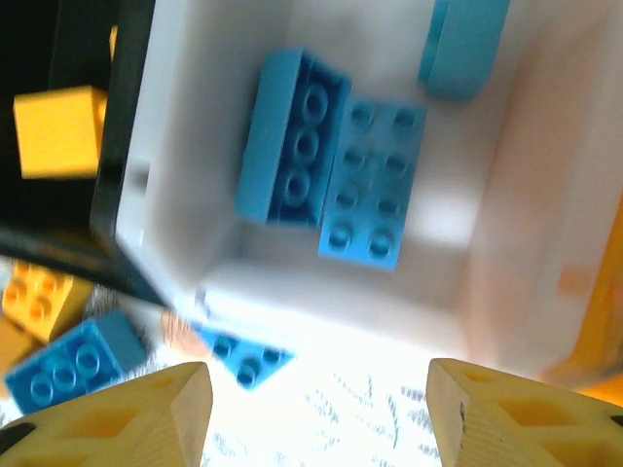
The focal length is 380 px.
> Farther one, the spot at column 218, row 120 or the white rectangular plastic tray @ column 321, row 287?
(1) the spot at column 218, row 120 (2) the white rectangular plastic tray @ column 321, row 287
2
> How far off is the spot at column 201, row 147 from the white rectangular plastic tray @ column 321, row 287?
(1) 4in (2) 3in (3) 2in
2
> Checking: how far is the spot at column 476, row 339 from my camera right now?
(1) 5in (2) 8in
1
